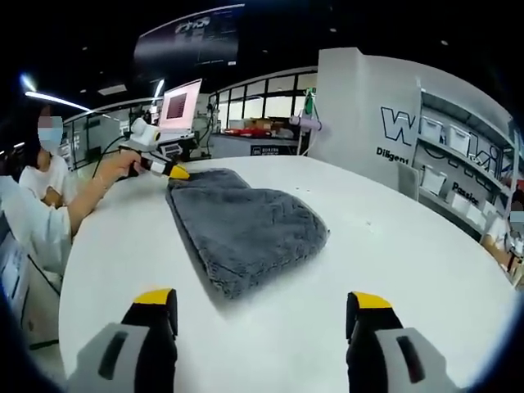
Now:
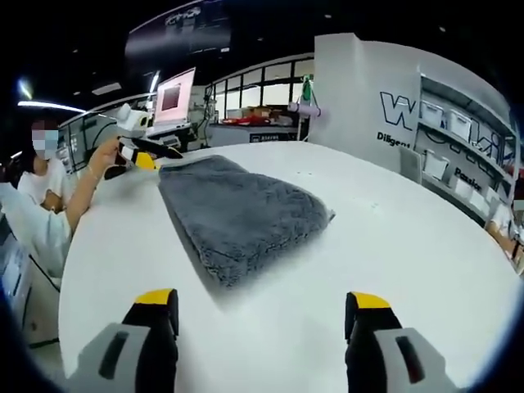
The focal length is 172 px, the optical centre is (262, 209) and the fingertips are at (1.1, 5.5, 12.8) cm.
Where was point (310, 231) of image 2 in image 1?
[309, 253]
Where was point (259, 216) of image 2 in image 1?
[264, 233]
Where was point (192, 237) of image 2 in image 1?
[200, 250]
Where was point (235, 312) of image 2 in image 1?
[237, 323]
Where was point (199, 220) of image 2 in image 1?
[206, 234]
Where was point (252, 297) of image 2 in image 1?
[254, 310]
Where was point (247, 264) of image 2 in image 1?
[250, 279]
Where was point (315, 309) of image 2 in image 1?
[314, 322]
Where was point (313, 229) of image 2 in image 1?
[312, 251]
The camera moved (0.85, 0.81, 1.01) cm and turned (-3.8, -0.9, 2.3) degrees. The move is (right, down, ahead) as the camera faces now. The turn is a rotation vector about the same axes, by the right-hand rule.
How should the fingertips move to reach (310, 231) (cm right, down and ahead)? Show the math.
Match in image 1: (309, 253)
Lens distortion: small
With the camera's turn undone = (309, 253) rotated by (3.8, 0.9, -2.3) degrees = (313, 239)
Parallax in y = 239 - 231 = 8 px, too small to triangulate
Depth ≈ 20.5 cm
Right of the camera ≈ 5.9 cm
Down from the camera ≈ 2.7 cm
Offset = (right, down, depth) - fingertips = (5.9, 2.7, 20.5) - (1.1, 5.5, 12.8) = (4.8, -2.8, 7.7) cm
Between the fingers? no
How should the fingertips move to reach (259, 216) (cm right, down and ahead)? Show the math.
Match in image 1: (264, 233)
Lens distortion: small
With the camera's turn undone = (264, 233) rotated by (3.8, 0.9, -2.3) degrees = (267, 221)
Parallax in x = 267 - 259 = 8 px, too small to triangulate
Depth ≈ 21.3 cm
Right of the camera = (x - centre x) × depth / focal length = (259 - 262) × 21.3 / 172 = -0.4 cm
Down from the camera = (y - centre y) × depth / focal length = (216 - 209) × 21.3 / 172 = 0.9 cm
Offset = (right, down, depth) - fingertips = (-0.4, 0.9, 21.3) - (1.1, 5.5, 12.8) = (-1.5, -4.6, 8.5) cm
Between the fingers? no
